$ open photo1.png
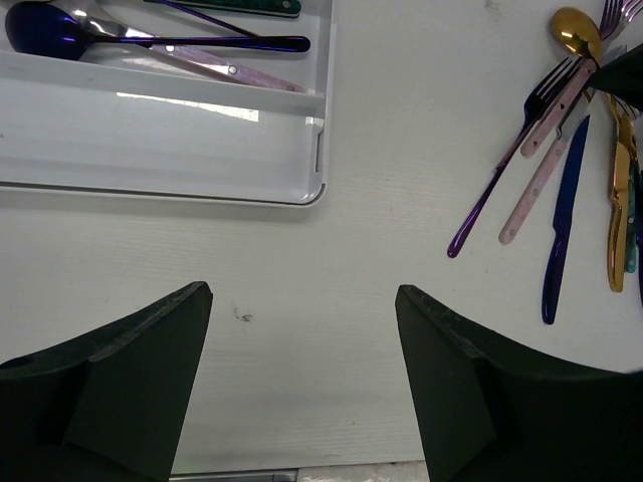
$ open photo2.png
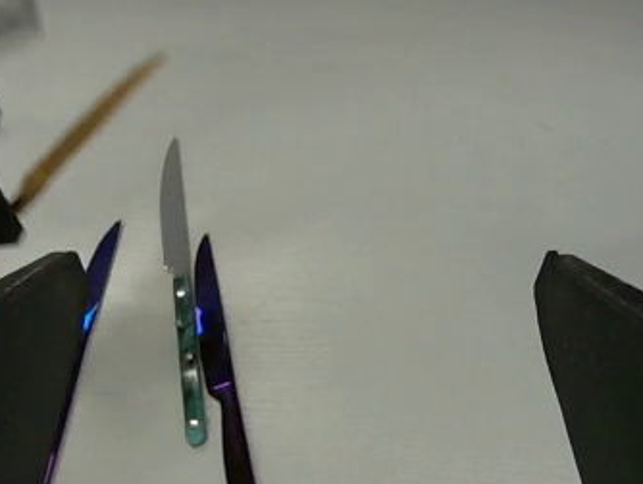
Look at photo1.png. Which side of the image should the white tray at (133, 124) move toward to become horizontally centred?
right
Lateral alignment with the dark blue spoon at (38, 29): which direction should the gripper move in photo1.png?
left
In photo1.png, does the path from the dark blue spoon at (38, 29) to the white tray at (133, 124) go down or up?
down
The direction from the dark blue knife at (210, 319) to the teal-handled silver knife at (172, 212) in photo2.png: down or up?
up
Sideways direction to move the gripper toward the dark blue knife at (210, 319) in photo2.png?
left
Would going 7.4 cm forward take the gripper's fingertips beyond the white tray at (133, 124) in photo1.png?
no
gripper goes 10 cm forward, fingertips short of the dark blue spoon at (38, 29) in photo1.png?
yes
